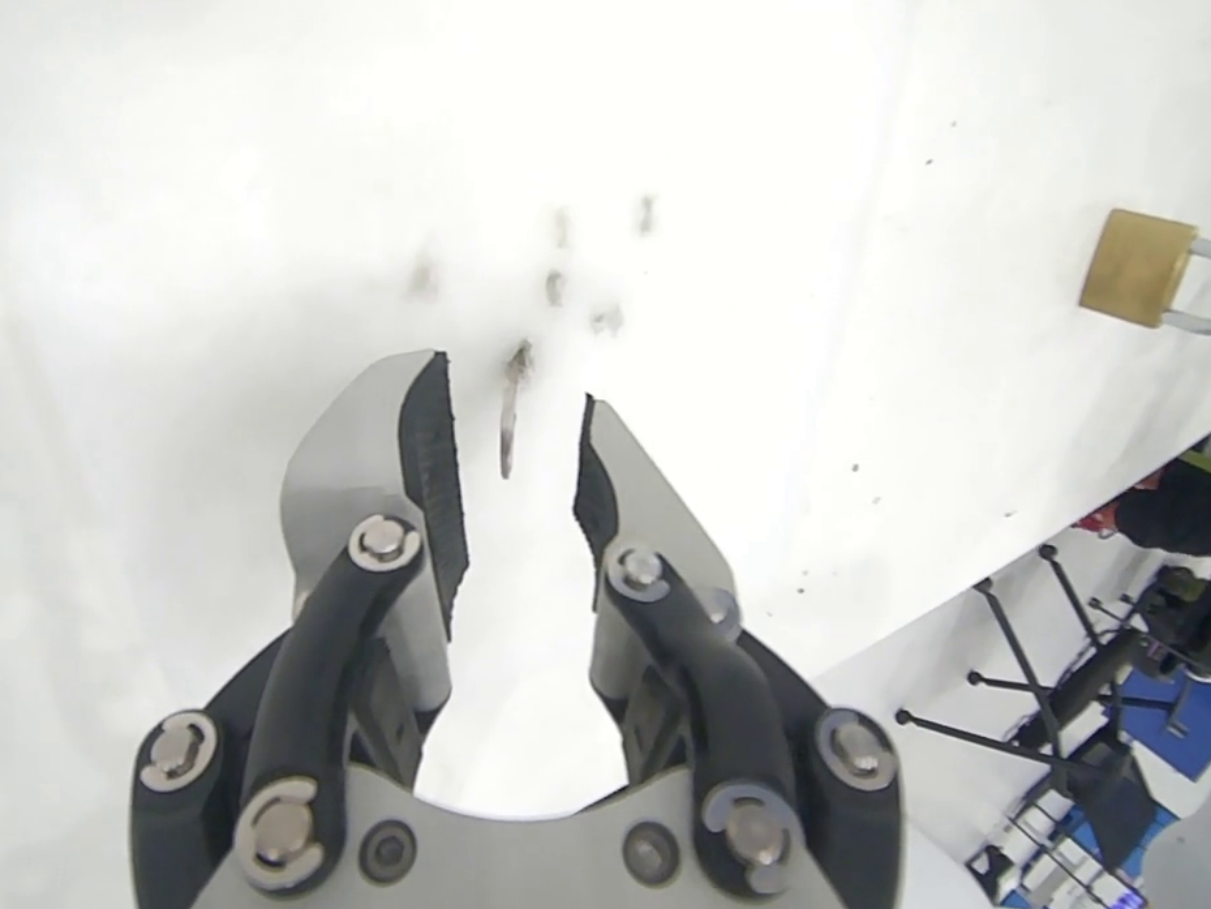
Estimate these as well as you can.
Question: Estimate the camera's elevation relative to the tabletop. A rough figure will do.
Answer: 13 centimeters

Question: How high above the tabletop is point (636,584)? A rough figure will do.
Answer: 8 centimeters

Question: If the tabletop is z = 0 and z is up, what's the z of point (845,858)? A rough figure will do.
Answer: 12 centimeters

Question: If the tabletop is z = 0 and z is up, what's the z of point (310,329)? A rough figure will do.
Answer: 0 centimeters

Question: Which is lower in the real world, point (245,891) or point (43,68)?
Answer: Point (43,68)

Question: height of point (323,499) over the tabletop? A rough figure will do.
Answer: 4 centimeters

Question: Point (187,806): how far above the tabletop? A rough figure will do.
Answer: 8 centimeters

